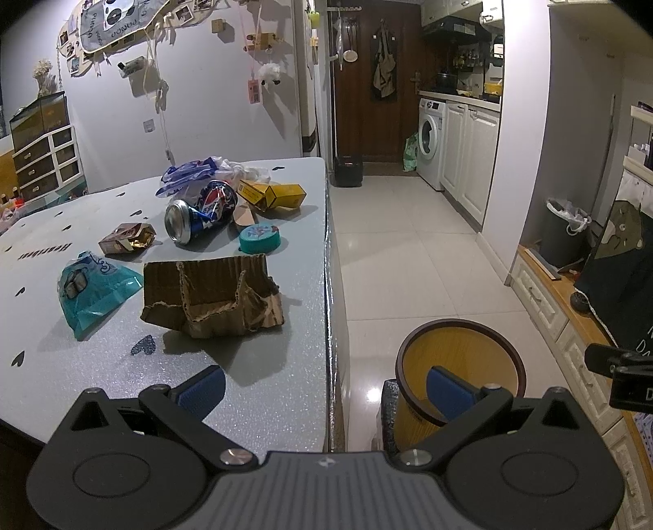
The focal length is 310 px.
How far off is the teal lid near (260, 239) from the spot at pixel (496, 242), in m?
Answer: 1.655 meters
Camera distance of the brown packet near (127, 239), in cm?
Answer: 35.1 centimeters
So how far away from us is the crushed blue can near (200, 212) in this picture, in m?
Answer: 0.351 meters
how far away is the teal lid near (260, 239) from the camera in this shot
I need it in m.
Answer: 0.336 meters
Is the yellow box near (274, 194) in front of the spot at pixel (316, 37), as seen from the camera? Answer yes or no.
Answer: yes
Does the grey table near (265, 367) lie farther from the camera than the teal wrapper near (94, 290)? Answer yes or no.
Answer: no
